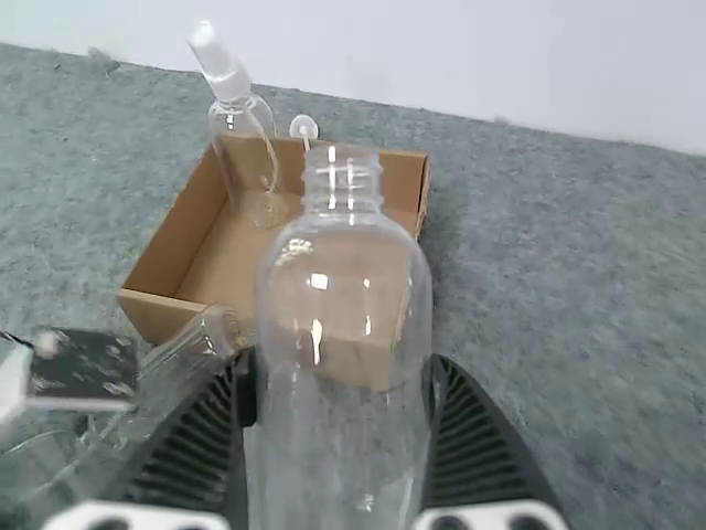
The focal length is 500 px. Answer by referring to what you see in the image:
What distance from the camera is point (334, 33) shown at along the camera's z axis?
1.610 ft

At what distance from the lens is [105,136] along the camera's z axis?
49.5 cm

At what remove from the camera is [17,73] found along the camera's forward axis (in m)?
0.574

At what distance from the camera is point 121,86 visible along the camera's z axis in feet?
1.800

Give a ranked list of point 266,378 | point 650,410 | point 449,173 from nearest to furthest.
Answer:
point 266,378 → point 650,410 → point 449,173

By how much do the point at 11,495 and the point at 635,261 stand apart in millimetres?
453

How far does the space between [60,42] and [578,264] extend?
62.1 centimetres

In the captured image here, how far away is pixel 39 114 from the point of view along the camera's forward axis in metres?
0.522

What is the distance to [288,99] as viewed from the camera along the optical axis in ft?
1.761

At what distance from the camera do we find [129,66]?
566 millimetres

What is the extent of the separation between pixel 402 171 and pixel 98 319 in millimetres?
250

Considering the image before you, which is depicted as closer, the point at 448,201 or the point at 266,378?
the point at 266,378

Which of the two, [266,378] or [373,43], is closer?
[266,378]

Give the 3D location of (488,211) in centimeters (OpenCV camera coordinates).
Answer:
(10.7, -4.7, 42.6)

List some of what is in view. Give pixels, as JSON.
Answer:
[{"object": "uncapped bottle", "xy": [341, 298]}, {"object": "bottles", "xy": [341, 330]}]

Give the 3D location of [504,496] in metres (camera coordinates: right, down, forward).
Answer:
(0.023, 0.038, 0.083)

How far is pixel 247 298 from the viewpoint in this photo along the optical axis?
375mm
